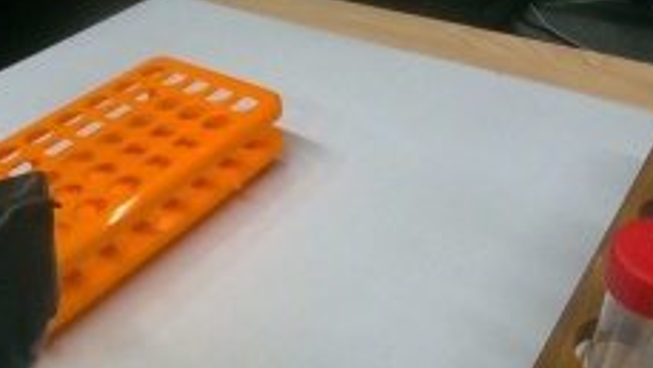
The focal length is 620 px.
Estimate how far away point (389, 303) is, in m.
0.297
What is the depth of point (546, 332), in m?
0.271
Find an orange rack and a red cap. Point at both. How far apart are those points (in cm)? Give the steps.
Orange rack: at (158, 144), depth: about 35.0 cm
Red cap: at (643, 238), depth: about 13.5 cm
Gap across the image: about 15.5 cm
Depth gap = 35.0 - 13.5 = 21.5 cm
Distance = sqrt(gap across the image^2 + depth gap^2) = sqrt(15.5^2 + 21.5^2) = 26.5 cm
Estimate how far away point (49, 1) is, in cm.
115.0
